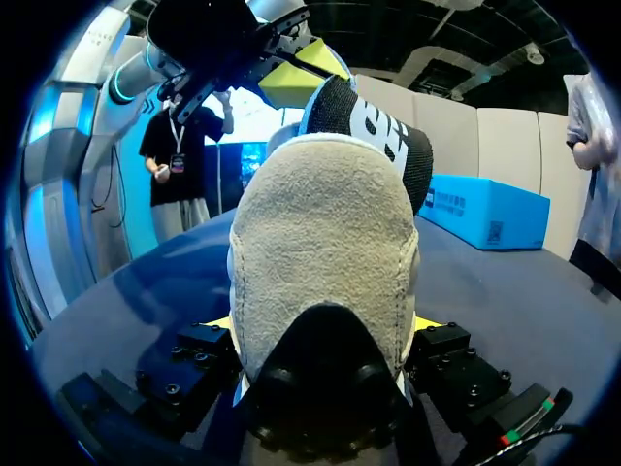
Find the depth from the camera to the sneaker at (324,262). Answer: I'd estimate 6.2cm.
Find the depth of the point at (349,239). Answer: I'd estimate 6.3cm.
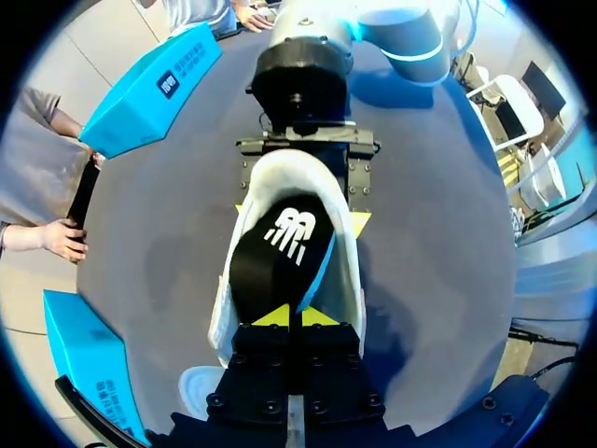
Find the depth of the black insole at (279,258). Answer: I'd estimate 10.7cm.
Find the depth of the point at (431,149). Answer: I'd estimate 21.8cm.
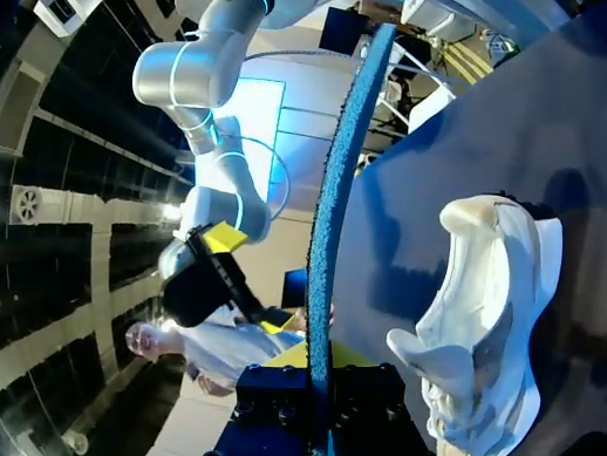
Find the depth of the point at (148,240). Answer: I'd estimate 484.1cm.
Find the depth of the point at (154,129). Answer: I'd estimate 426.6cm.
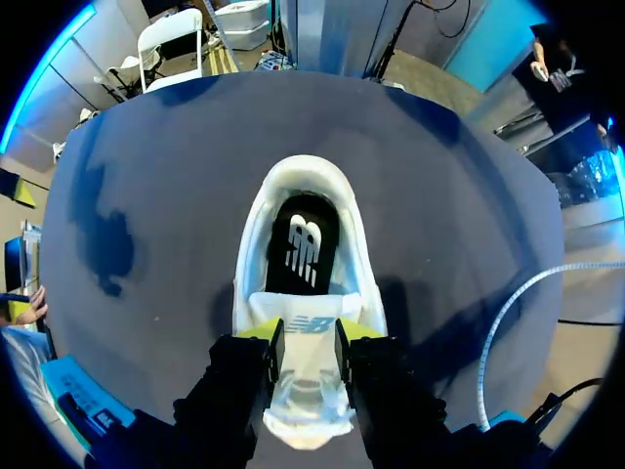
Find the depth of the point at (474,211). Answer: I'd estimate 23.7cm.
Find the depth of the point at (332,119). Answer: I'd estimate 24.4cm.
